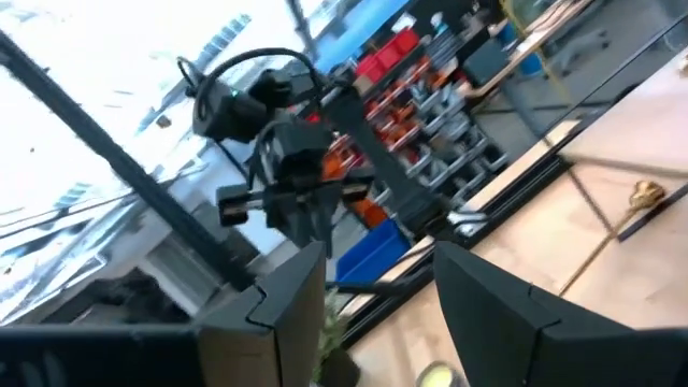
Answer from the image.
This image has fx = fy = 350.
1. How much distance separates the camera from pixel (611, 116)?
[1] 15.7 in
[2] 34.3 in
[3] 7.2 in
[1]
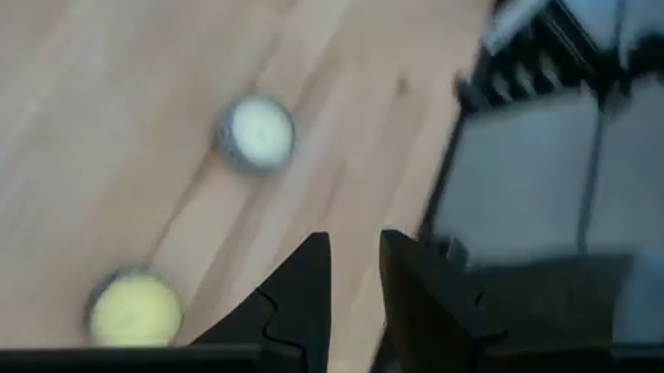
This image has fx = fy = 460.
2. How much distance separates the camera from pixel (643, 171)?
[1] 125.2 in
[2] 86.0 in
[2]
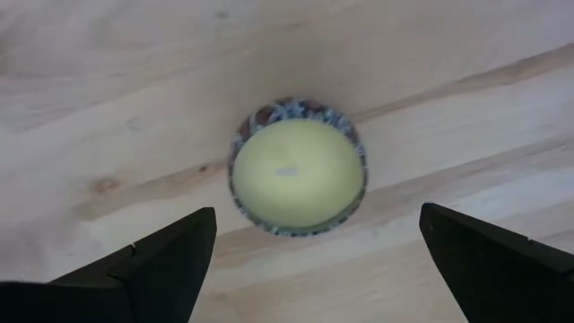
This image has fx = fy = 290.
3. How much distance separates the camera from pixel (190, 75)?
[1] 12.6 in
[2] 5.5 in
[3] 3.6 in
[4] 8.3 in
[2]
